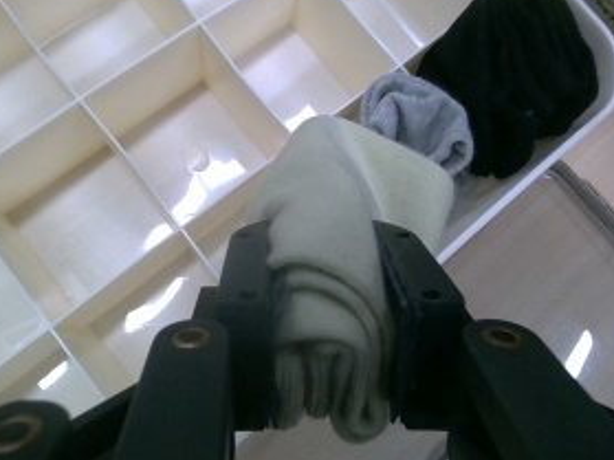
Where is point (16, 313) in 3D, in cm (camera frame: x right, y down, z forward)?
(-12.8, 3.7, 20.0)

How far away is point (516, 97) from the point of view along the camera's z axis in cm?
17.7

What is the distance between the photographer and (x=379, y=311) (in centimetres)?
8.7

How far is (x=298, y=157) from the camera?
125mm

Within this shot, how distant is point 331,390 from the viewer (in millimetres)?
90

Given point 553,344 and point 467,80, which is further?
point 553,344

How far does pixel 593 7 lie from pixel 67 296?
0.323 m

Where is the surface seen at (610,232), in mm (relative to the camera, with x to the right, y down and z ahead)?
(162, 1, 265)

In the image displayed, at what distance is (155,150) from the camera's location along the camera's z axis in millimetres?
224

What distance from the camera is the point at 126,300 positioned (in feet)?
0.686

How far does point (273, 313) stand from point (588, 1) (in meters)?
0.298

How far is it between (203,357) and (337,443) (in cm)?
17.4

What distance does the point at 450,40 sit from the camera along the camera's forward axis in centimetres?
20.0

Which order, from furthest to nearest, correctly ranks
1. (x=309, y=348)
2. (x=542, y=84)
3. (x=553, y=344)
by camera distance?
(x=553, y=344) → (x=542, y=84) → (x=309, y=348)

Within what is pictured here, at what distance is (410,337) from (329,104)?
18.6 cm

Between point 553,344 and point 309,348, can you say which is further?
point 553,344

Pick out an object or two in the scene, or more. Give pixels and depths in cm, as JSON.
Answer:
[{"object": "rolled grey sock", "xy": [419, 122], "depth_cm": 18.5}, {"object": "black sock", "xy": [511, 67], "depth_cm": 18.1}, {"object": "roll", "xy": [337, 265], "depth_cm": 8.9}]

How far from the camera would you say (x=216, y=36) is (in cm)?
20.9
